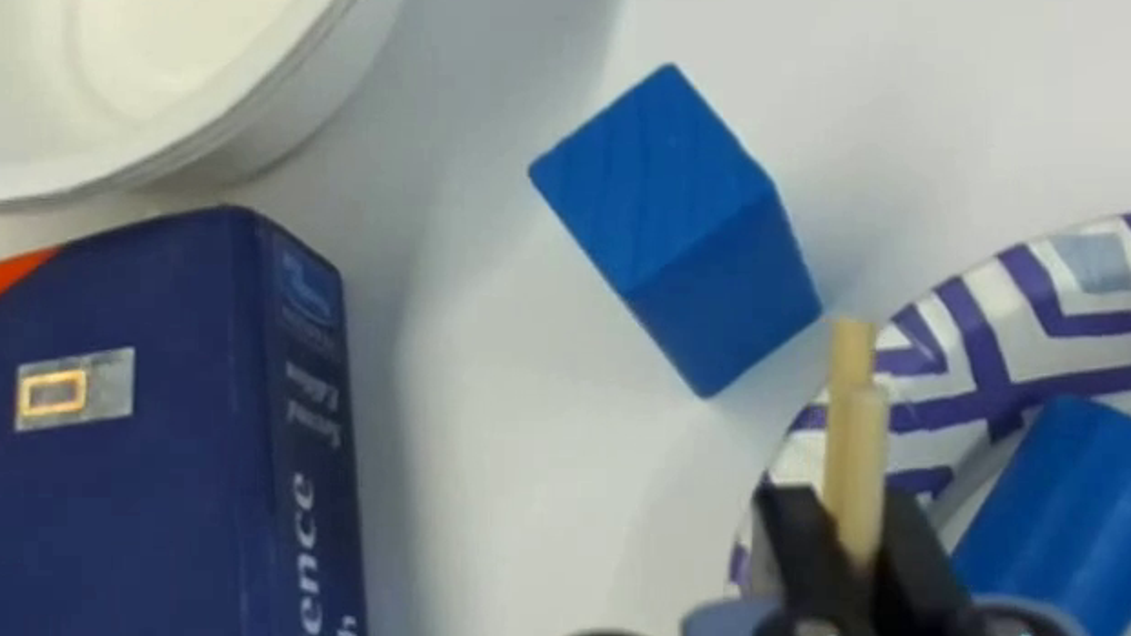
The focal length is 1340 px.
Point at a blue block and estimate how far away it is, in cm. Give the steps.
Location: (654, 184)
Edge pixels: (611, 288), (764, 173)
Size in the image = sqrt((764 - 611)^2 + (288 - 173)^2) = 191 px
True size ≈ 2.9 cm
Depth = focal length * true size / size in the image = 1340 * 2.9 / 191 = 20.3 cm
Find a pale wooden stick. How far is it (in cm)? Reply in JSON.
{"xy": [864, 403], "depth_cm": 15.8}
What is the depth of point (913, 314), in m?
0.212
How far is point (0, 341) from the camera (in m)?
0.254
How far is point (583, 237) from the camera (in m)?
0.208
